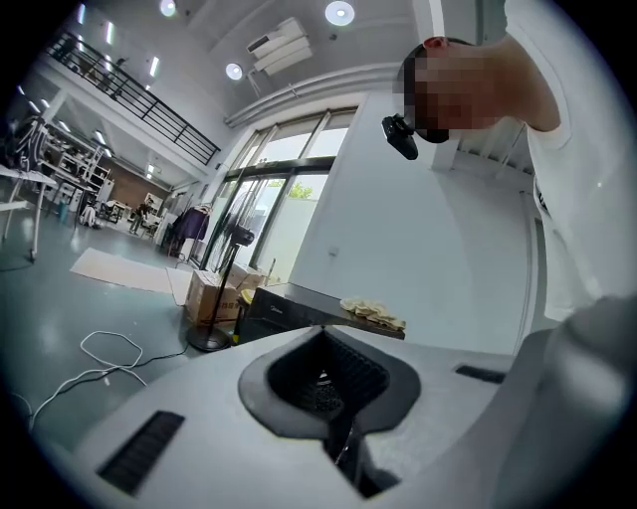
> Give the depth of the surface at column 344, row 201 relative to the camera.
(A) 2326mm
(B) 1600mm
B
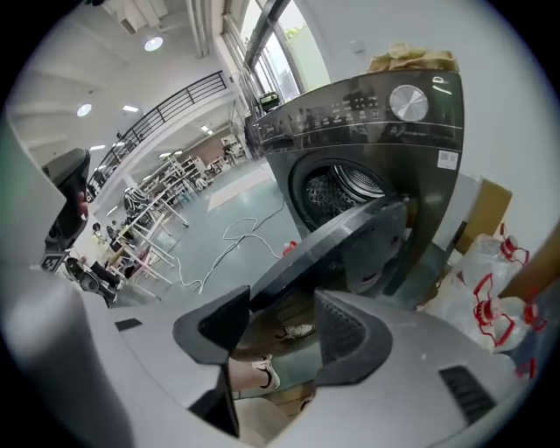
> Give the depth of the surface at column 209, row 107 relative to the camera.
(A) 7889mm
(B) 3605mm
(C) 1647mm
B
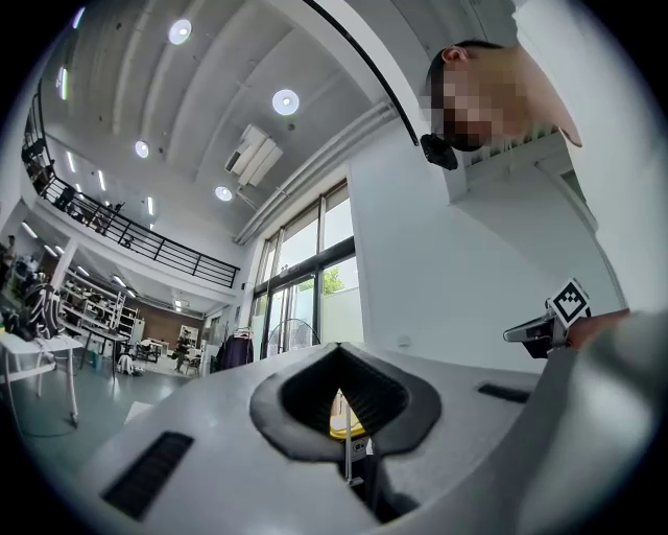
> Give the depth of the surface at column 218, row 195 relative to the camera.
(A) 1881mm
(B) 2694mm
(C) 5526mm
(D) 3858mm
D
